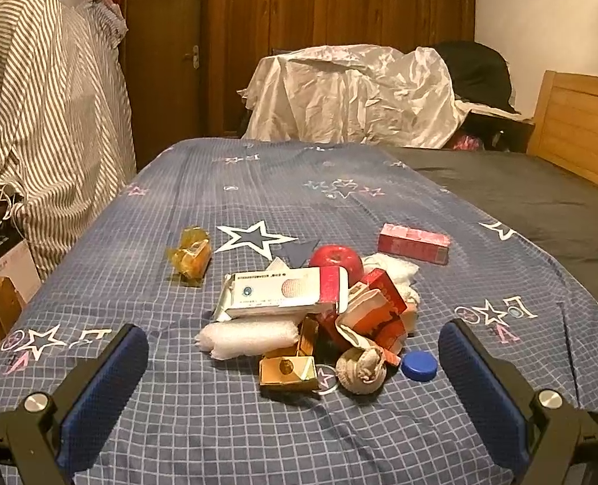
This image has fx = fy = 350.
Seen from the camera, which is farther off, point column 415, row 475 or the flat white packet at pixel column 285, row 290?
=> Farther: the flat white packet at pixel column 285, row 290
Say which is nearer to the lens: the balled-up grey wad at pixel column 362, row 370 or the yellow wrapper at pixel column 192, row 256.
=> The balled-up grey wad is in front.
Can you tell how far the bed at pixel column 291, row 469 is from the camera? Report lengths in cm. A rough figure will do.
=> I'd estimate 24 cm.
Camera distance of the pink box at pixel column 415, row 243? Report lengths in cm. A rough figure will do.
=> It's about 59 cm away.
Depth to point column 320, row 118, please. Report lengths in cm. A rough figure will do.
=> Around 167 cm.
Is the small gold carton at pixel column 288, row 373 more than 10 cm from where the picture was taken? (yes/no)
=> Yes
